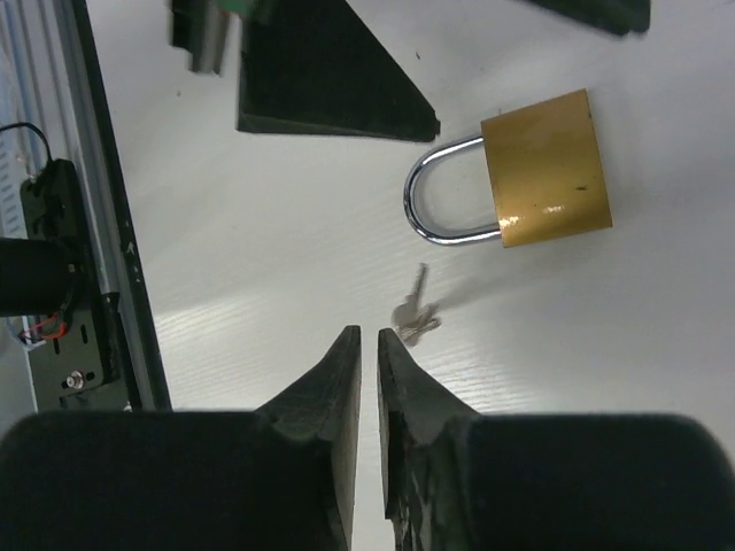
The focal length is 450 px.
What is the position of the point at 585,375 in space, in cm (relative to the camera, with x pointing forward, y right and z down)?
(21.9, 10.5, 4.7)

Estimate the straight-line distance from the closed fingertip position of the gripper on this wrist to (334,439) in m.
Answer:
0.08

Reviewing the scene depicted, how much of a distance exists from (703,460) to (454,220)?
220 millimetres

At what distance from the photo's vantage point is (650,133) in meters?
0.21

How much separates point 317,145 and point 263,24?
129 millimetres

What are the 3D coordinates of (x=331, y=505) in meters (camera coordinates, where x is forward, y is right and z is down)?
(0.066, -0.006, 0.033)

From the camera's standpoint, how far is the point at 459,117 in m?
0.24

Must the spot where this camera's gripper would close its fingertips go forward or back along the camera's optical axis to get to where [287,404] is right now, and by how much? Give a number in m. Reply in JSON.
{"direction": "back", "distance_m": 0.067}

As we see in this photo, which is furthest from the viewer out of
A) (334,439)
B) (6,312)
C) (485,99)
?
(6,312)

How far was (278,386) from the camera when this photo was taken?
298 millimetres

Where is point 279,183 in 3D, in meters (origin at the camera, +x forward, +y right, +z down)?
(0.296, -0.061, -0.064)

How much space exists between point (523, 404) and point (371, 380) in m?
0.09

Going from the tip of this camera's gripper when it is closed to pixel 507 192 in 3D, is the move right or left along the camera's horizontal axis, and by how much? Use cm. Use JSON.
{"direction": "right", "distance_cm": 6.7}

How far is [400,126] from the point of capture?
6.88 inches

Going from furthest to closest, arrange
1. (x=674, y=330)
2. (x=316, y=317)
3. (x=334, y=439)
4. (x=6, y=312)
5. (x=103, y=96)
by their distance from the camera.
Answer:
(x=103, y=96), (x=6, y=312), (x=316, y=317), (x=674, y=330), (x=334, y=439)

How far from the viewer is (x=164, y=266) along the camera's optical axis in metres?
0.34

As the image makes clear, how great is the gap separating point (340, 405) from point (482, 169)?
18.9 centimetres

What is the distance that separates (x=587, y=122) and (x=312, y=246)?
16.6 cm

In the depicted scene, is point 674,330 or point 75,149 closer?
point 674,330

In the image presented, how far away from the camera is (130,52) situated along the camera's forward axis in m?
0.36

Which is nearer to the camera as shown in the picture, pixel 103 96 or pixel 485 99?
pixel 485 99

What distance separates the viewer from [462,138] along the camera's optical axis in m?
0.24

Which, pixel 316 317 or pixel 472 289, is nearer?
pixel 472 289

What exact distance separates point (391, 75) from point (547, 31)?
10.8 centimetres

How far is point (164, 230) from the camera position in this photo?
34.4cm

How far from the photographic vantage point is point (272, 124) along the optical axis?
0.530ft

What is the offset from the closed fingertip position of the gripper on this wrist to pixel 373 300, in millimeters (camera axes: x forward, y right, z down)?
(118, 2, -7)
